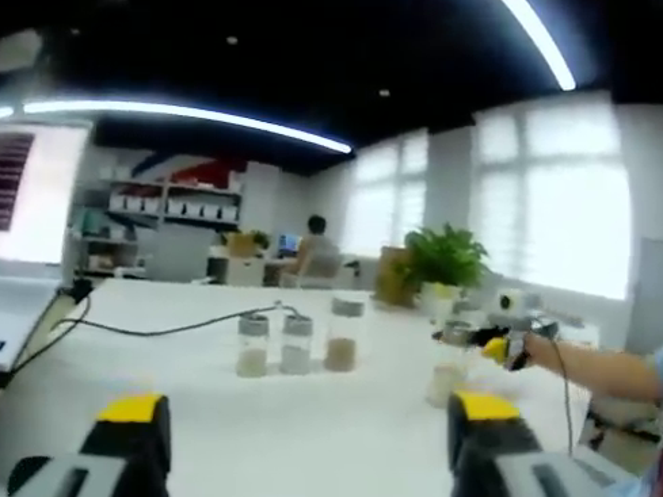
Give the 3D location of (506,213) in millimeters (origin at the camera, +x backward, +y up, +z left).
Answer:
(-2313, 367, -1661)

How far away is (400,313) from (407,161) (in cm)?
296.3

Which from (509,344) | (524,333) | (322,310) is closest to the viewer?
(509,344)

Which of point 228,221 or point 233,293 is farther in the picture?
point 228,221

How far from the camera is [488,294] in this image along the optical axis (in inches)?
54.71

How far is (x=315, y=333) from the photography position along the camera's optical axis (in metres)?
0.657

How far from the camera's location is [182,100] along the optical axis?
2.988m

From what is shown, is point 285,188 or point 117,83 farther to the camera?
point 285,188

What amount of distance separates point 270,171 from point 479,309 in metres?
4.856

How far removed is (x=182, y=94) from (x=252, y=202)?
261.0 centimetres

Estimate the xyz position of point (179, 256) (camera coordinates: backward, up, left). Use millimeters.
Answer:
(-1739, -39, 1032)

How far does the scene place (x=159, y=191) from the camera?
4.343 m

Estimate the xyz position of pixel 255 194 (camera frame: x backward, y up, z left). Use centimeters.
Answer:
(-519.6, 104.8, 142.5)

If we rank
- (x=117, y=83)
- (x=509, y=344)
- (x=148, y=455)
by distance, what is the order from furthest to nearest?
(x=117, y=83) > (x=509, y=344) > (x=148, y=455)

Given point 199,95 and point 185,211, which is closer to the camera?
point 199,95

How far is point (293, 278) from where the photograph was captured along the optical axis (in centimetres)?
284.2

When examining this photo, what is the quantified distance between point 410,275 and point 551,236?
178.3cm

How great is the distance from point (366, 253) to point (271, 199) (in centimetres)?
233.3

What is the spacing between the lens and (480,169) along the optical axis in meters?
2.592

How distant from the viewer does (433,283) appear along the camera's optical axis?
1.054m

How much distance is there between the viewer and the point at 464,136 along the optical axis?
108.82 inches

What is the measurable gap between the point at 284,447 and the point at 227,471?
0.230 ft

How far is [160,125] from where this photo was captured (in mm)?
4037
